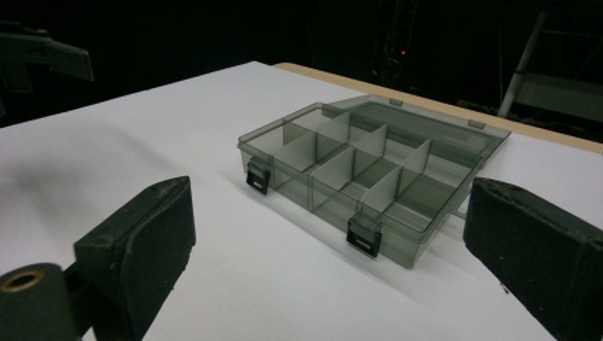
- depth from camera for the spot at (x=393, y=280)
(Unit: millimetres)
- ~221 millimetres
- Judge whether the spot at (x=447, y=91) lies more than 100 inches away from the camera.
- nope
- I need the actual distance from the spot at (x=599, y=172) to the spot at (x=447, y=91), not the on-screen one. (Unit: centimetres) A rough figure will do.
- ~145 centimetres
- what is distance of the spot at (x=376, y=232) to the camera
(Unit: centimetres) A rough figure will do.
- ~22 centimetres
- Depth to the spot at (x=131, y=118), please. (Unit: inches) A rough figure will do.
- ~17 inches
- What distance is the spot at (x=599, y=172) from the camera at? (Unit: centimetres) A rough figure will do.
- ~33 centimetres
